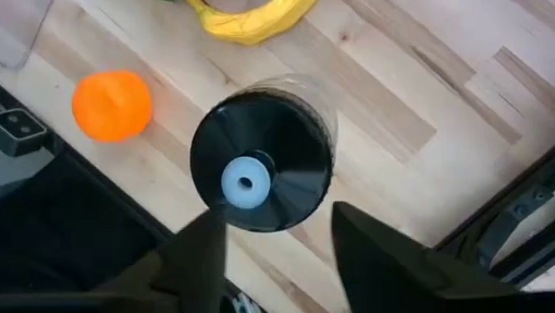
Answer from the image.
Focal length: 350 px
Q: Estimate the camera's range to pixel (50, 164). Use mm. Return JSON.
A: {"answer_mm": 410}
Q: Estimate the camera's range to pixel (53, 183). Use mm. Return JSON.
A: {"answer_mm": 416}
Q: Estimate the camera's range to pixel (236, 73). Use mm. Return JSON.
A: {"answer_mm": 358}
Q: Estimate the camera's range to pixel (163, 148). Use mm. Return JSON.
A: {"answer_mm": 391}
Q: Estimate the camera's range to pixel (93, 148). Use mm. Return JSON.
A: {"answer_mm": 405}
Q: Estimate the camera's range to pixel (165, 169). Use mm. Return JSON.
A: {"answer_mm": 397}
